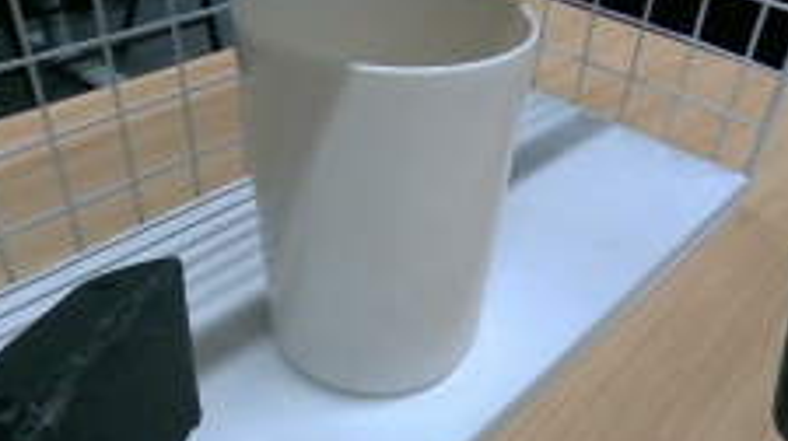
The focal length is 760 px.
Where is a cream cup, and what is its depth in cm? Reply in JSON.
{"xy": [383, 162], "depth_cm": 17.0}
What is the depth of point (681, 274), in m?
0.320
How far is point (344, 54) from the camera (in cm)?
21.5
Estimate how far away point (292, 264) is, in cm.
19.9
